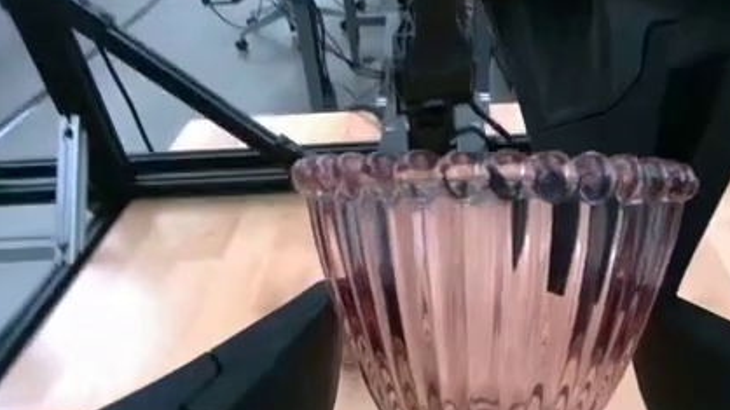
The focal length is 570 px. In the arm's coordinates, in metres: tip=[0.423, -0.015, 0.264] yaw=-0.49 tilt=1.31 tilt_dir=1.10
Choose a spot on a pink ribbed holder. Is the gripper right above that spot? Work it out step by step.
Pink ribbed holder: at (495, 252)
Going straight down, the gripper lands: below the image
Error right in the image ≈ 0.000 m
Error up in the image ≈ -0.021 m (measured parallel to the ground, though from here the point appears above the landing spot)
Image right, in the arm's axes = (cos(yaw), sin(yaw)) = (cos(-0.49), sin(-0.49)) = (0.882, -0.471)
Image up, in the arm's axes = (-sin(yaw), cos(yaw)) = (0.471, 0.882)
Move = error right × image right + error up × image up = 0.000 × (0.882, -0.471) + (-0.021) × (0.471, 0.882) = (-0.010, -0.019) m
Goal = tip + move = (0.423, -0.015) + (-0.010, -0.019) = (0.413, -0.034) m
Distance to move = √((-0.010)² + (-0.019)²) = 0.021 m
Lined up (within 0.02 m)? 0.021 ≥ 0.02, so no
